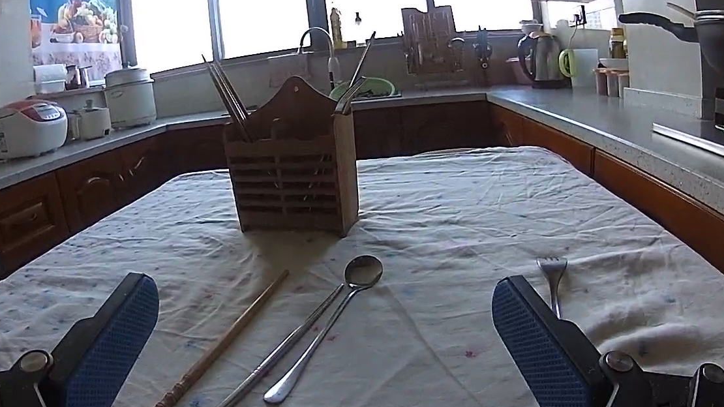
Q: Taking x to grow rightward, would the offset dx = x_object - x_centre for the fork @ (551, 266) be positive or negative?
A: Positive.
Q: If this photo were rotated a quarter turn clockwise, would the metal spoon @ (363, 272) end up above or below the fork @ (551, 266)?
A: Above.
